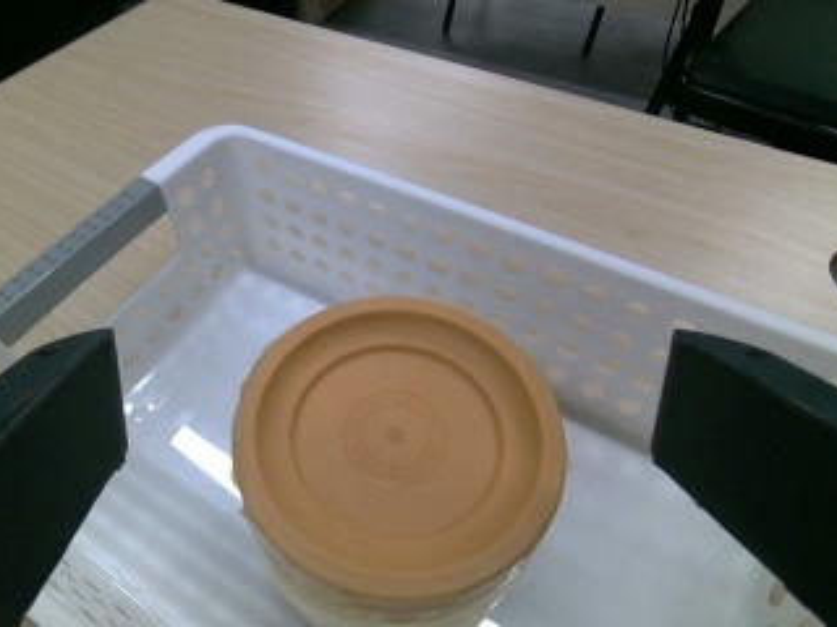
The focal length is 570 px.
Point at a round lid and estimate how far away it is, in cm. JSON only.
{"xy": [401, 429], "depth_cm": 14.3}
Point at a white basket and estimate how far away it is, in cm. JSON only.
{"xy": [312, 233], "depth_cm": 25.4}
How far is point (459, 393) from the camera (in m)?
0.15
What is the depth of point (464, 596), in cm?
11.5
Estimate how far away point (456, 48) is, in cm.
177.1
